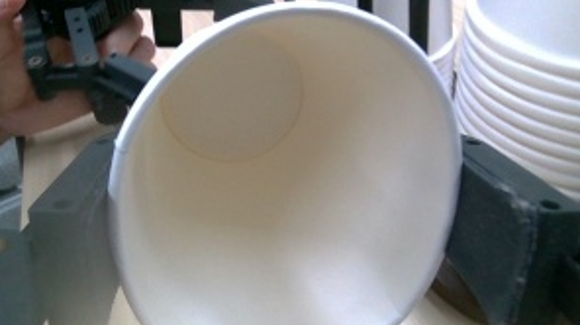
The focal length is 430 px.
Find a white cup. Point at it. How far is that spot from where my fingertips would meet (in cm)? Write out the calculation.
Where the fingertips would meet: pixel (277, 161), depth: about 11.2 cm
White cup: pixel (287, 143), depth: about 15.1 cm
Forward = object depth - fingertip depth = 15.1 - 11.2 = 3.9 cm
Right of the fingertips: about 0.6 cm
Down from the fingertips: about -0.3 cm
Distance = sqrt(forward^2 + right^2 + down^2) = sqrt(3.9^2 + 0.6^2 + (-0.3)^2) = 4.0 cm
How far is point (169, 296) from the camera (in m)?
0.083
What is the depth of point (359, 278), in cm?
9.8
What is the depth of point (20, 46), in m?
0.237
